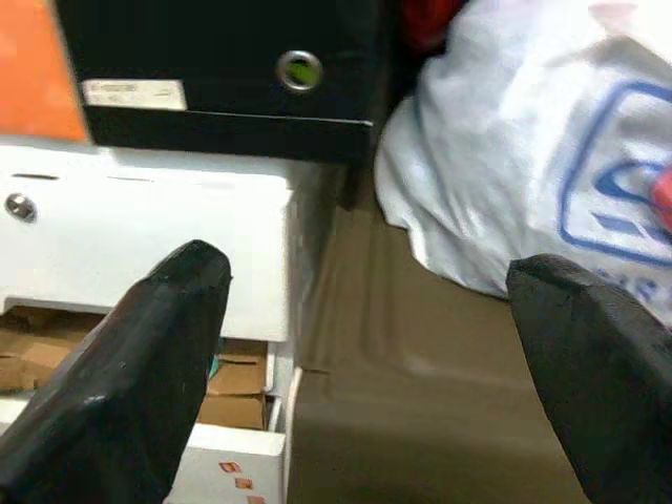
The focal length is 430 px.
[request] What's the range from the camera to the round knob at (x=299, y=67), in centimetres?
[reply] about 27 cm
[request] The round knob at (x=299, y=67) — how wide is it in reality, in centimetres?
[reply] about 3 cm
